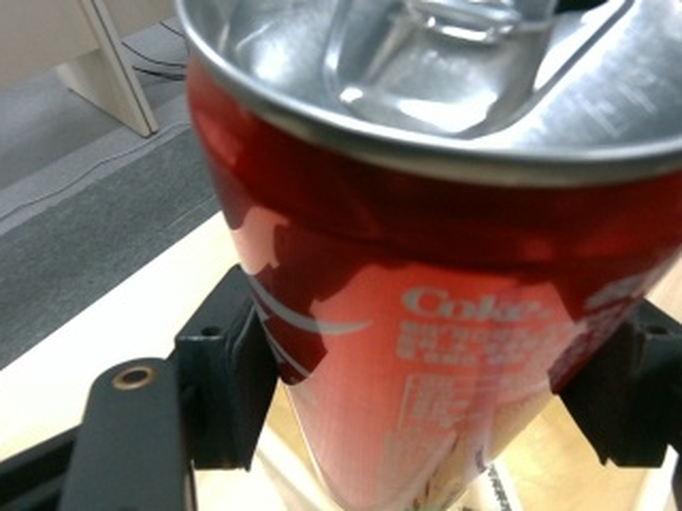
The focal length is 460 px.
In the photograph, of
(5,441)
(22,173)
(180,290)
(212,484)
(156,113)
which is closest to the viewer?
(212,484)

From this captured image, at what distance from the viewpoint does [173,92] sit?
186.6 cm

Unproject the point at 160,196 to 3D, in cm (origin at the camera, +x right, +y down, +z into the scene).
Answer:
(-55.5, -18.2, 148.1)

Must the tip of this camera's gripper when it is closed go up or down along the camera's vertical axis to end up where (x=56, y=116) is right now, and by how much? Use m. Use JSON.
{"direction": "up", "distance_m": 0.534}

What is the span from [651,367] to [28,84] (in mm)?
2436

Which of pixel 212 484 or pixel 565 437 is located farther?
pixel 212 484

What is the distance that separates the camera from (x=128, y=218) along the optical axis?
4.693 feet

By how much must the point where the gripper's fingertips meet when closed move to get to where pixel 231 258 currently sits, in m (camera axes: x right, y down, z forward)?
(-0.118, -0.005, 0.321)

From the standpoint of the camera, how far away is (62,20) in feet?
4.660

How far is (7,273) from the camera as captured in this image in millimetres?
1329

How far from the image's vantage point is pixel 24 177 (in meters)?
1.591

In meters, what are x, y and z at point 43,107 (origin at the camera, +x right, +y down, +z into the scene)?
(-1.139, -0.571, 1.860)

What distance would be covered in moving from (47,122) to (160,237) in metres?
0.839

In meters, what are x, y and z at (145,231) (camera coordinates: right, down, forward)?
(-0.564, -0.071, 1.390)

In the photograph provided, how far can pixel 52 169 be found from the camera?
161.4 centimetres

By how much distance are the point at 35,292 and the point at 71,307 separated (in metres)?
0.131

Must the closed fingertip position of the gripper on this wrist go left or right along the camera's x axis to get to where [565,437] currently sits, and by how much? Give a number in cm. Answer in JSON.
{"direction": "right", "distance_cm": 11.9}

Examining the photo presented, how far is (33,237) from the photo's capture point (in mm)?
1410

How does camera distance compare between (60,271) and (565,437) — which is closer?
(565,437)

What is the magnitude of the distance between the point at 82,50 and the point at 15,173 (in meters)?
0.472

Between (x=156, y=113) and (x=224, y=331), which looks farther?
(x=156, y=113)

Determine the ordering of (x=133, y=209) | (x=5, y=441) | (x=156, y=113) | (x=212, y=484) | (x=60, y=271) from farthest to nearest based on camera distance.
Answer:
(x=156, y=113), (x=133, y=209), (x=60, y=271), (x=5, y=441), (x=212, y=484)

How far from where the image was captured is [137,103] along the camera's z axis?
1.630 m

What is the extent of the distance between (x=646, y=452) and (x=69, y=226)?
160.6 cm

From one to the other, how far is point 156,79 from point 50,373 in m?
1.838

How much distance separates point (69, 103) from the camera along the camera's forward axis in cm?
187.3

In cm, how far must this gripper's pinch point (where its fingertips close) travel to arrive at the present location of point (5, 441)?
36.2
